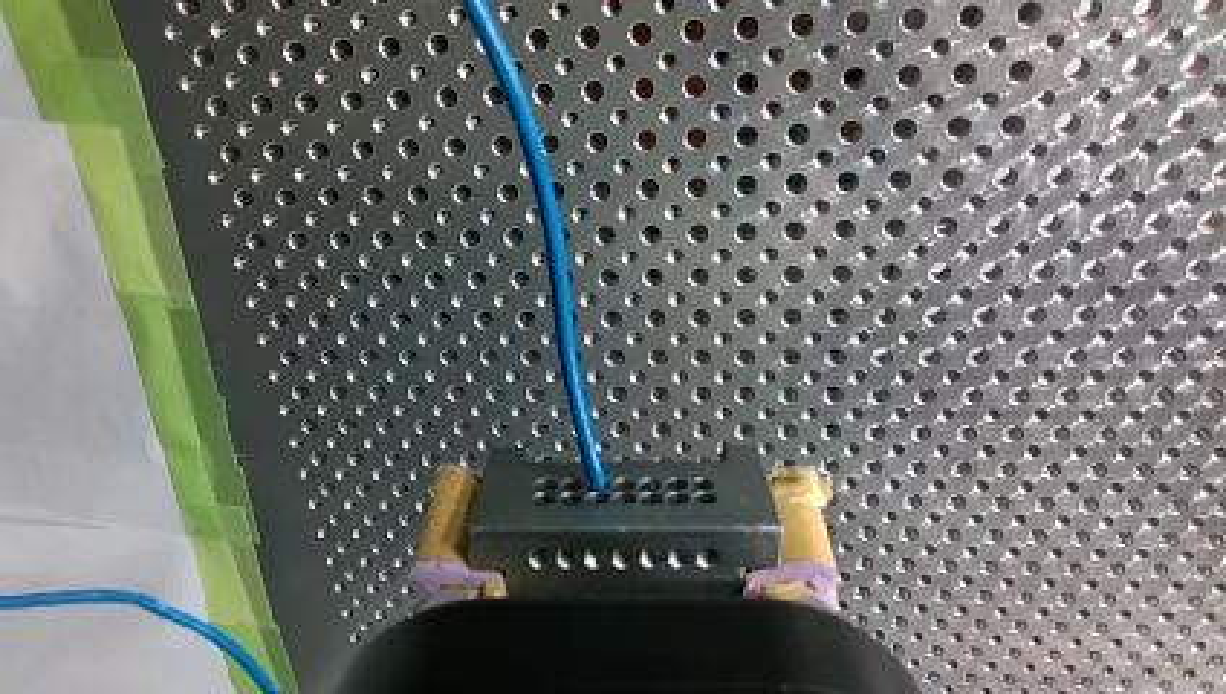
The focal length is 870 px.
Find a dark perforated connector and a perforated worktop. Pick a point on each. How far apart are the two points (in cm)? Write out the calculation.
Dark perforated connector: at (623, 530), depth ≈ 11.3 cm
Perforated worktop: at (938, 290), depth ≈ 36.9 cm
Difference in the image plane ≈ 14.6 cm
Depth difference = 36.9 - 11.3 = 25.6 cm
Total distance = √(difference in the image plane² + depth difference²) = √(14.6² + 25.6²) = 29.5 cm
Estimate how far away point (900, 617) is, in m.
0.466
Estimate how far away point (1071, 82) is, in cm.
32.3
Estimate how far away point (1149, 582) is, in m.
0.433
